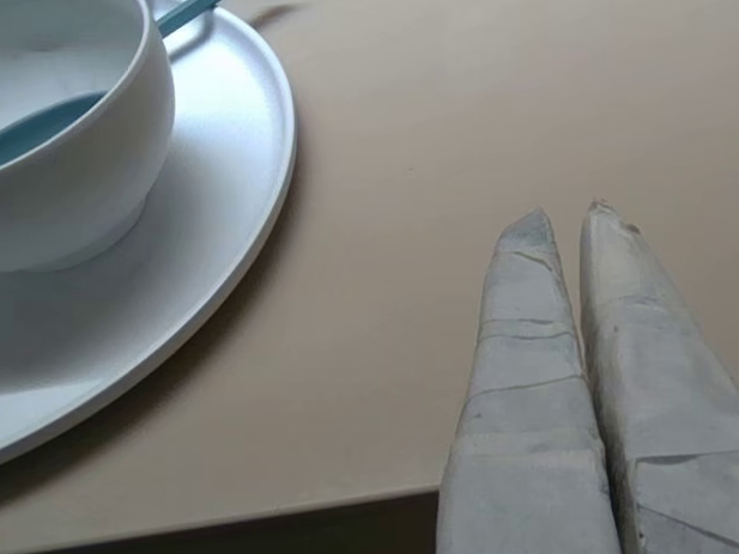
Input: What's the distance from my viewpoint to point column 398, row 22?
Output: It's roughly 32.5 cm from the lens.
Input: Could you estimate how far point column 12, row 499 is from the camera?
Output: Depth: 21.9 cm.
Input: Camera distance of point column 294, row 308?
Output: It's roughly 23.9 cm from the lens.
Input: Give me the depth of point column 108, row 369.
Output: I'd estimate 23.5 cm.
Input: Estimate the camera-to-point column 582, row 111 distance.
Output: Close to 26.8 cm.
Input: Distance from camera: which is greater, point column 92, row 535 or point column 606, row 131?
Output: Point column 606, row 131, by depth.
